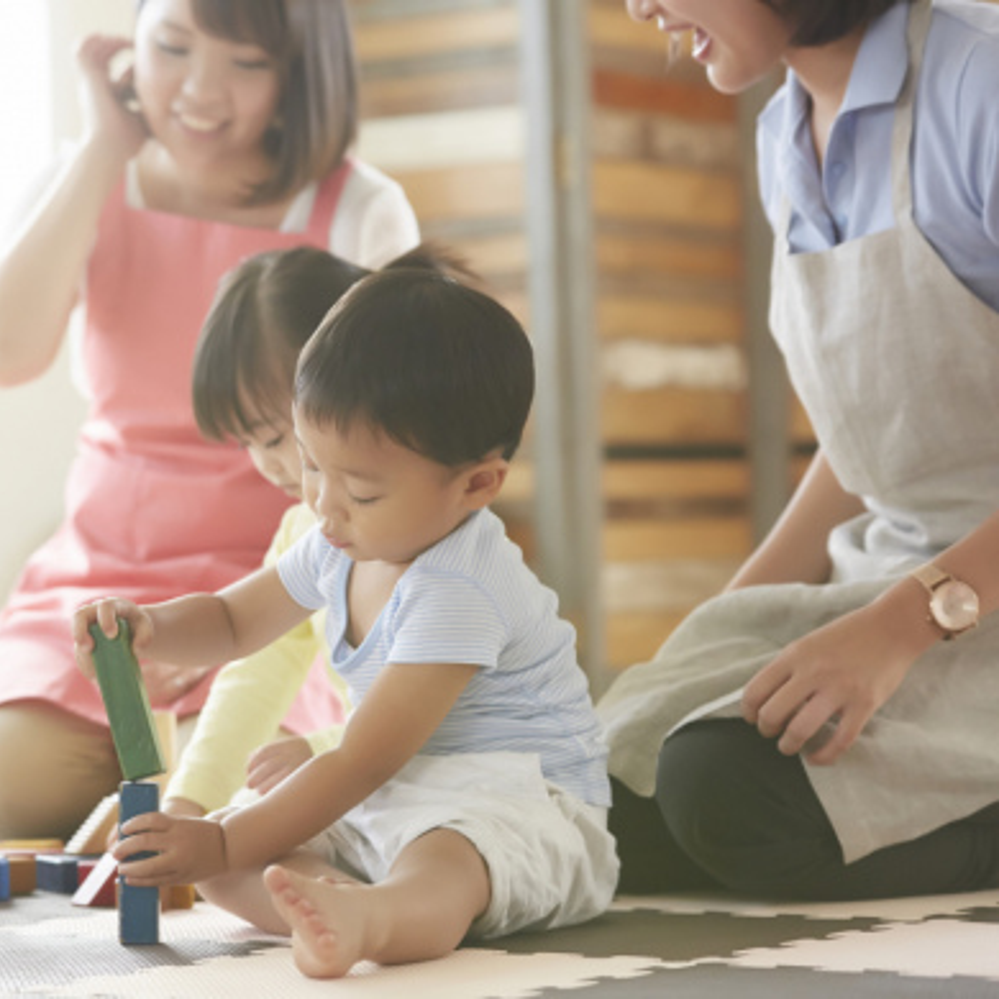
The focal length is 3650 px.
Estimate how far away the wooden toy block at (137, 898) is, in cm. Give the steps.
Edge pixels: (139, 781), (138, 945)
Physical span: about 10.5 cm
Apparent span = sqrt((139 - 138)^2 + (945 - 781)^2) = 164 px
Distance = focal length * physical span / apparent span = 3650 * 10.5 / 164 = 233.7 cm
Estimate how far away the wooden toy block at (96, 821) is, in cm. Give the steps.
Edge pixels: (118, 791), (69, 854)
Physical span: about 6.0 cm
Apparent span = sqrt((118 - 69)^2 + (854 - 791)^2) = 80 px
Distance = focal length * physical span / apparent span = 3650 * 6.0 / 80 = 273.8 cm
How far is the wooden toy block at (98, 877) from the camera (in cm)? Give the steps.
Edge pixels: (106, 852), (77, 906)
Physical span: about 4.3 cm
Apparent span = sqrt((106 - 77)^2 + (906 - 852)^2) = 61 px
Distance = focal length * physical span / apparent span = 3650 * 4.3 / 61 = 257.3 cm
